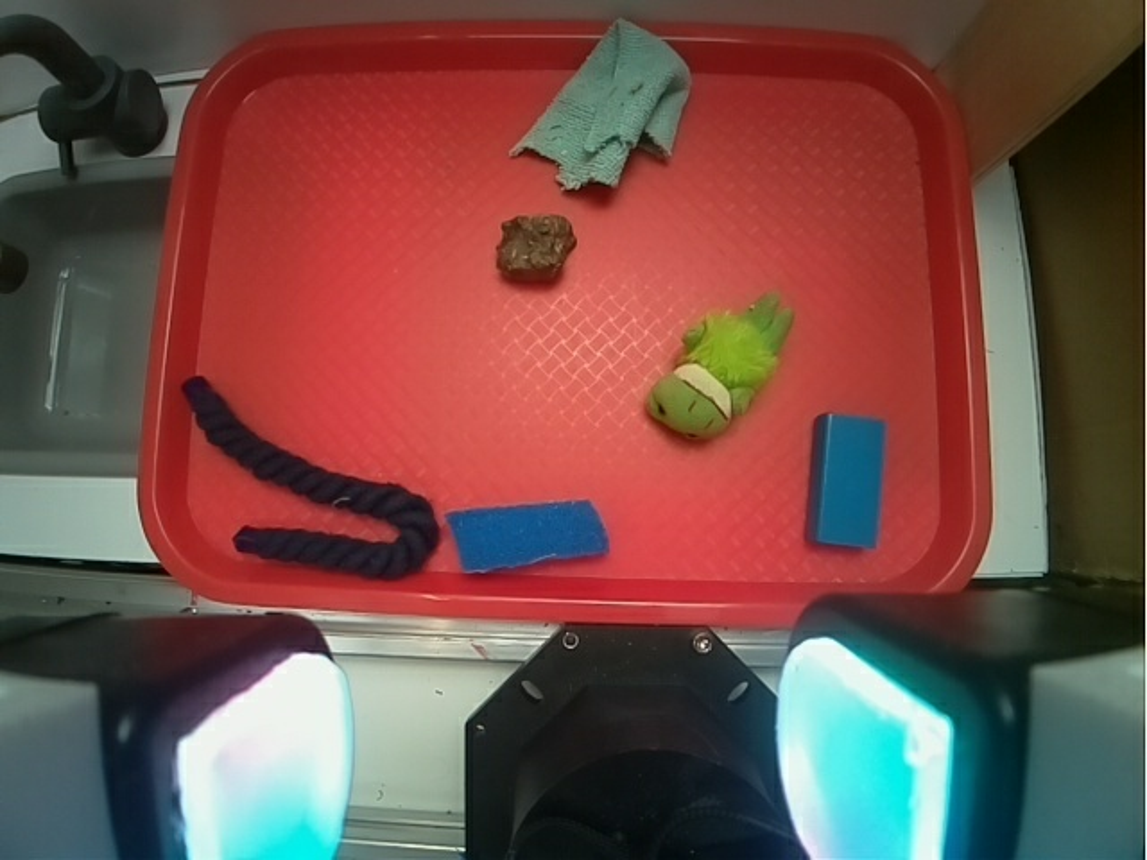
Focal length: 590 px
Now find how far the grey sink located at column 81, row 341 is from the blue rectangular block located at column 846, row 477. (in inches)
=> 15.9 inches
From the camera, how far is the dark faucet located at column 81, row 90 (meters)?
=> 0.277 meters
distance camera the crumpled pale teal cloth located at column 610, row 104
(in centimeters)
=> 29.1 centimeters
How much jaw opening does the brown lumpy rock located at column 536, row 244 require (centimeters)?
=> 3.7 centimeters
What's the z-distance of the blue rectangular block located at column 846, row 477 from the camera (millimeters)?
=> 277 millimeters
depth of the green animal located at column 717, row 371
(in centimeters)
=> 26.4 centimeters
